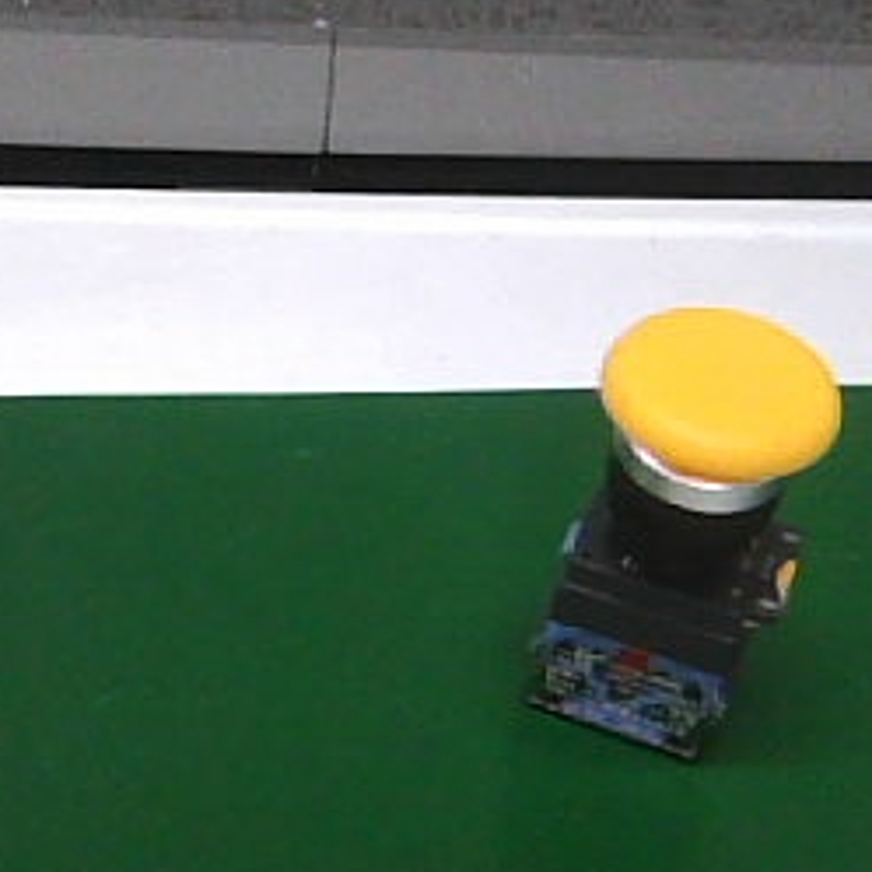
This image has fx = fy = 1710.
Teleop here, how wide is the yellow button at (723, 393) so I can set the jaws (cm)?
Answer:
4 cm
